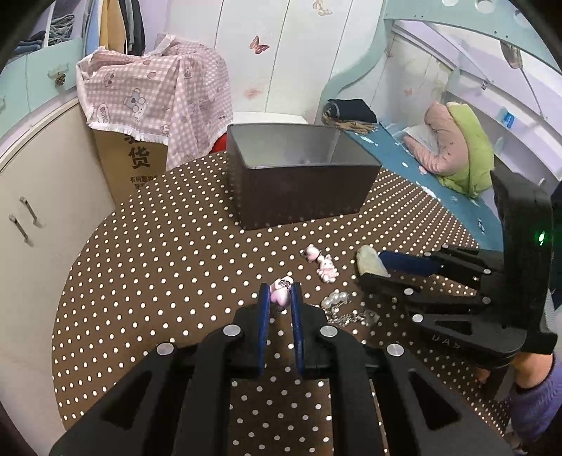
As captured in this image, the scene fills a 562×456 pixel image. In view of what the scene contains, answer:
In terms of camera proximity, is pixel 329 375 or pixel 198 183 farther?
pixel 198 183

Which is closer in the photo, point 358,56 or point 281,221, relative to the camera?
point 281,221

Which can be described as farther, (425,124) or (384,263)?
(425,124)

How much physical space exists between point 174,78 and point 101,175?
571 millimetres

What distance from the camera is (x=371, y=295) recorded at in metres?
0.177

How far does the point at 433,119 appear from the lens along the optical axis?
1.070 m

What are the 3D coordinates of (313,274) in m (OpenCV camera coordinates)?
(0.027, 0.033, 0.182)

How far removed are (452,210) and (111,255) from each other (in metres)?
1.313

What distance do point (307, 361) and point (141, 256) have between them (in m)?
0.167

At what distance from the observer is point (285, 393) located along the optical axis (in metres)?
0.115

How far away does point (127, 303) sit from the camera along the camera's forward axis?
0.133 m

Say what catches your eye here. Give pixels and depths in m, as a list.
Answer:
- polka-dot table (158,267): 0.160 m
- small pink heart-shaped charm (280,297): 0.122 m
- dark metal box (302,196): 0.193 m

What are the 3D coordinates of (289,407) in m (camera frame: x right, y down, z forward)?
(0.005, 0.112, 0.109)

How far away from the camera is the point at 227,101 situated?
107.3cm

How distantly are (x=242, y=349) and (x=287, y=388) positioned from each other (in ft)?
0.264

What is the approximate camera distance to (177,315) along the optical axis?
0.453 feet

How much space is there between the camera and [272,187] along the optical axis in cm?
17.2

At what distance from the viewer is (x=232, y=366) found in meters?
0.061
